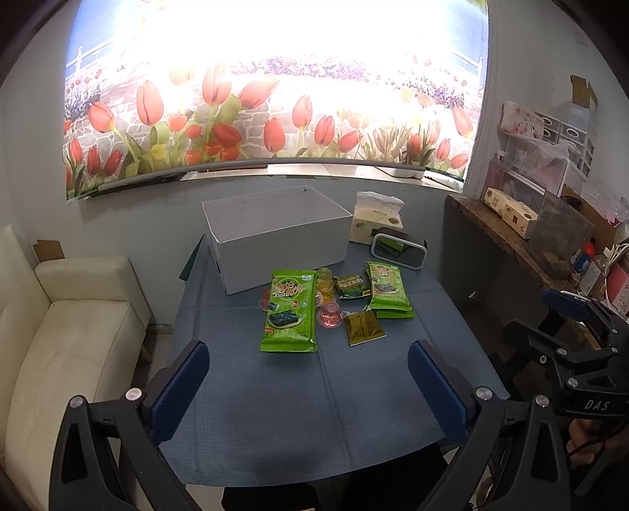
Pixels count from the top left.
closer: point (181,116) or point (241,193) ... point (181,116)
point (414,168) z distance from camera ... 0.743 meters
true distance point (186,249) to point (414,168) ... 0.856 meters
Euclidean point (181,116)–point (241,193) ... 0.309 meters
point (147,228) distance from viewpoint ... 0.694 meters
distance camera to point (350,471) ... 0.228 meters
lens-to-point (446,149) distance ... 0.713 meters
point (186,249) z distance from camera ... 0.778 meters
